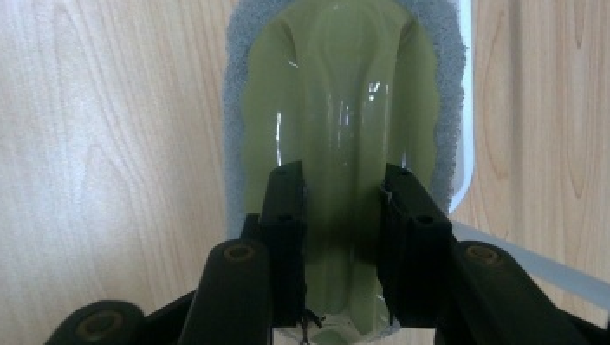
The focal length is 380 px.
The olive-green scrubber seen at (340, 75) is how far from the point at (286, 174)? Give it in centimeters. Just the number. 2.8
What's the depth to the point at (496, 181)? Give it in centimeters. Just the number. 23.6
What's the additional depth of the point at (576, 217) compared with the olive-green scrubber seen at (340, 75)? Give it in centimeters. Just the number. 16.9
